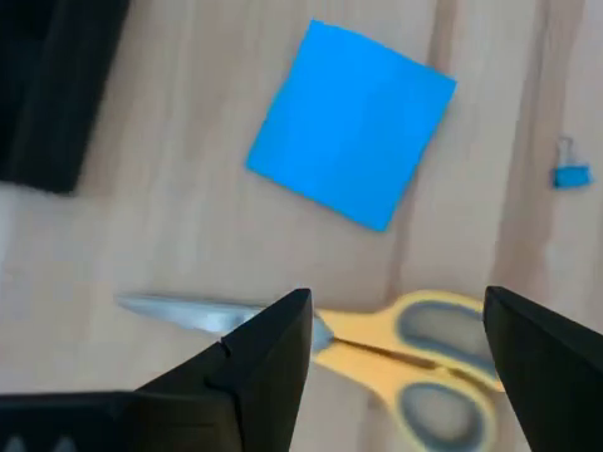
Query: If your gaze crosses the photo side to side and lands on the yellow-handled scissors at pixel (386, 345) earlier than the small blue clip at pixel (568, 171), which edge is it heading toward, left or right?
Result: right
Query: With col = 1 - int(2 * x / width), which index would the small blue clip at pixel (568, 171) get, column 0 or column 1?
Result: column 0
